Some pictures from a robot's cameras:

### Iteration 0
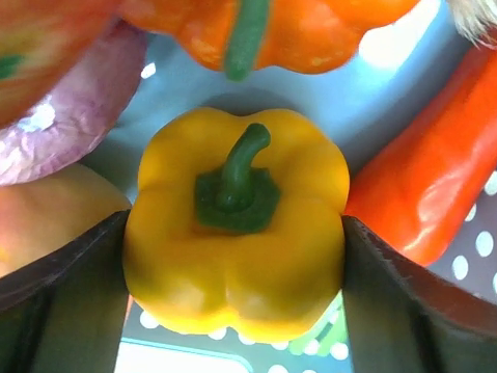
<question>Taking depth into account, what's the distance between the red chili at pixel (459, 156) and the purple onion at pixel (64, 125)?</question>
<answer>Approximately 4.5 inches</answer>
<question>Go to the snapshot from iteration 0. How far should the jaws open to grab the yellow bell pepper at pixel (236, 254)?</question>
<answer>Approximately 2.3 inches</answer>

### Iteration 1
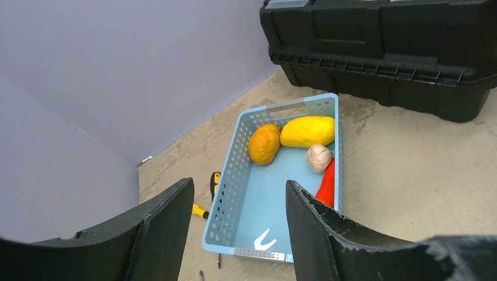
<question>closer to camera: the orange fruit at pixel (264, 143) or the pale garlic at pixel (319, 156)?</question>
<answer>The pale garlic</answer>
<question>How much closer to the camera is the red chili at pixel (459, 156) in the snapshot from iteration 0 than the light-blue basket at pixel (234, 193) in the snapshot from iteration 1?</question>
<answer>13.9 inches</answer>
